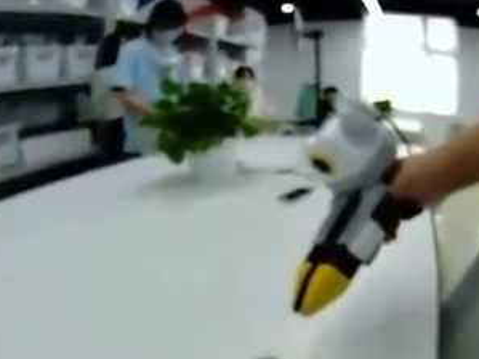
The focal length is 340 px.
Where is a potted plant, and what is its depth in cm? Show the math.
Location: (197, 117)
Edges: (182, 161), (224, 83)
Apparent size = sqrt((224 - 182)**2 + (161 - 83)**2) = 89 px
Physical size ~ 24.7 cm
Distance = focal length * physical size / apparent size = 340 * 24.7 / 89 = 94.4 cm
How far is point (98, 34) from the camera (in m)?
2.280
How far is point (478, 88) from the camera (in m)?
3.936
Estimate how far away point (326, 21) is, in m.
4.704
